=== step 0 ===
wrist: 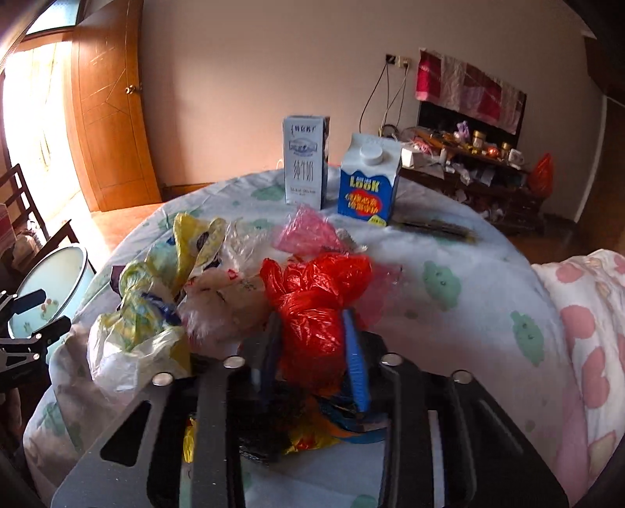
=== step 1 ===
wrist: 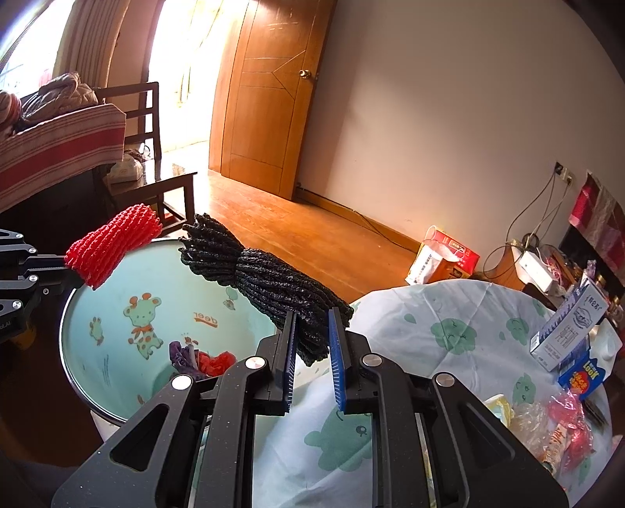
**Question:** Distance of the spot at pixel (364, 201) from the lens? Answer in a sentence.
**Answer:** Relative to the camera, the spot at pixel (364, 201) sits at a depth of 166.8 cm.

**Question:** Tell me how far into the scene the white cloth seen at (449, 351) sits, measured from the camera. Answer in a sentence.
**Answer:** From the viewpoint of this photo, the white cloth seen at (449, 351) is 18.9 cm away.

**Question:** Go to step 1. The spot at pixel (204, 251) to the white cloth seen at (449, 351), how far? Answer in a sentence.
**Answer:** Going straight from the spot at pixel (204, 251) to the white cloth seen at (449, 351) covers 22.8 cm.

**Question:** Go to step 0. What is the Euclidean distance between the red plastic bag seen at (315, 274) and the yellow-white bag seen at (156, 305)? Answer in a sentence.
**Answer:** From the red plastic bag seen at (315, 274) to the yellow-white bag seen at (156, 305) it is 8.8 cm.

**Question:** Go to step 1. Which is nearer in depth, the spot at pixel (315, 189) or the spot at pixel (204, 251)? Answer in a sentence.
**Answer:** Checking the spot at pixel (315, 189) against the spot at pixel (204, 251), the one with less depth is the spot at pixel (204, 251).

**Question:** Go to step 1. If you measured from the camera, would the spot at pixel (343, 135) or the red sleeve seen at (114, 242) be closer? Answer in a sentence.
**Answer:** The spot at pixel (343, 135) and the red sleeve seen at (114, 242) differ in depth, and the closer of them is the red sleeve seen at (114, 242).

